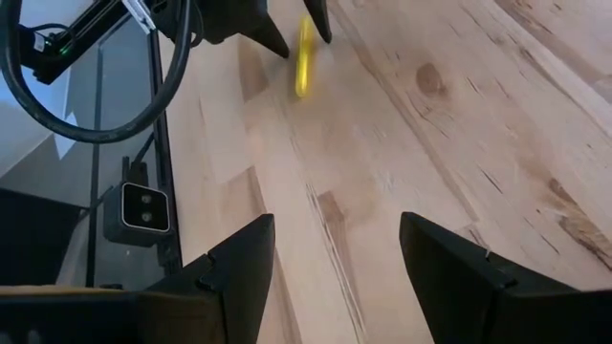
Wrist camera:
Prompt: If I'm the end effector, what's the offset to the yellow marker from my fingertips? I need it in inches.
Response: 0.6 inches to the left, 3.1 inches up and 8.7 inches forward.

